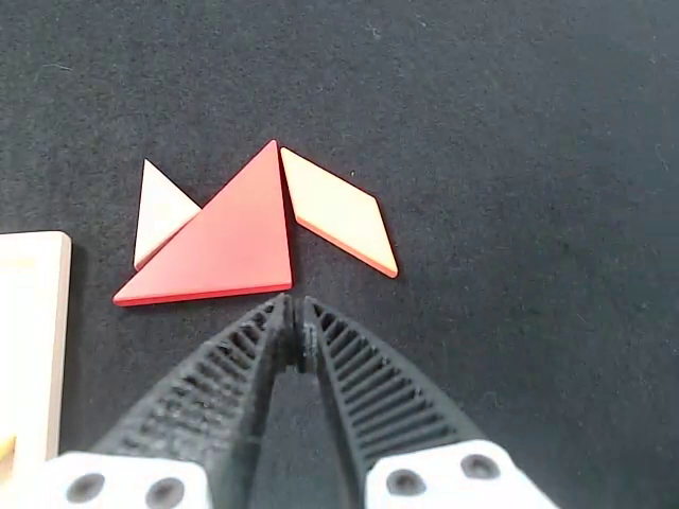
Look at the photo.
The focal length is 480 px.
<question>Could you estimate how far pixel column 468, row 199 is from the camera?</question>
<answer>Roughly 8.6 inches.</answer>
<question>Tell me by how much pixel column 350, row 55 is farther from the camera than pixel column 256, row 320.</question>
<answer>Roughly 4.8 inches.</answer>
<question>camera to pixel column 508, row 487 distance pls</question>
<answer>Roughly 2.9 inches.</answer>
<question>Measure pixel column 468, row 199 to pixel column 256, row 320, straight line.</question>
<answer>Roughly 5.2 inches.</answer>
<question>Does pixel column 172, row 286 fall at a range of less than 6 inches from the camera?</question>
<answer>No.</answer>
